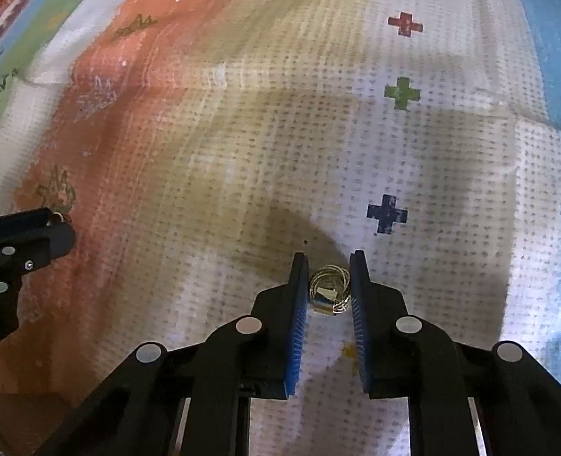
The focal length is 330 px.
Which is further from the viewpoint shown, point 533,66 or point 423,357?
point 533,66

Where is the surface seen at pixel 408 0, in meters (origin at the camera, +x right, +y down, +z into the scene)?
(0.075, -0.139, 0.153)

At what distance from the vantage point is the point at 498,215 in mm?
111

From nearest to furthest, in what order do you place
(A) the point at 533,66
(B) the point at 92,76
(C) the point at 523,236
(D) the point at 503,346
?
1. (D) the point at 503,346
2. (C) the point at 523,236
3. (A) the point at 533,66
4. (B) the point at 92,76

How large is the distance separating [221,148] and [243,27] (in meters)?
0.082

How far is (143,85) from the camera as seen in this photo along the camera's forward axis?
174mm

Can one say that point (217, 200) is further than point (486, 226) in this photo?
Yes

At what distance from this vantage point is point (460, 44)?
0.139 meters

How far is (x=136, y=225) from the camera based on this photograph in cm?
15.2

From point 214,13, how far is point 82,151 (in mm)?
122

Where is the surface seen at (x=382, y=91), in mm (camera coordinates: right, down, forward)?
(47, -64, 138)

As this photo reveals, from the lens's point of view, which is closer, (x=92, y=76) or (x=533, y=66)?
(x=533, y=66)

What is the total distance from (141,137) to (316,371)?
0.145 m

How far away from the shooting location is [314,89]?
5.77 inches

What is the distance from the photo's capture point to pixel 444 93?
0.130 meters

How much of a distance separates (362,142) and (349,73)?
0.039 m

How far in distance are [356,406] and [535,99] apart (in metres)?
0.174

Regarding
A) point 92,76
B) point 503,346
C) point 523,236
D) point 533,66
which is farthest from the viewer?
point 92,76

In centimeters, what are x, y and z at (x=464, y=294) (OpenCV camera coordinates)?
(7.0, 2.8, 11.1)

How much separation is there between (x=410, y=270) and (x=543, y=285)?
6.0 centimetres

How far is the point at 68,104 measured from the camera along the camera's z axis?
0.608ft

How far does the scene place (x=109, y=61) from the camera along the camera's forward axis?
7.34 inches

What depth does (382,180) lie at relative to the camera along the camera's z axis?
0.130 meters
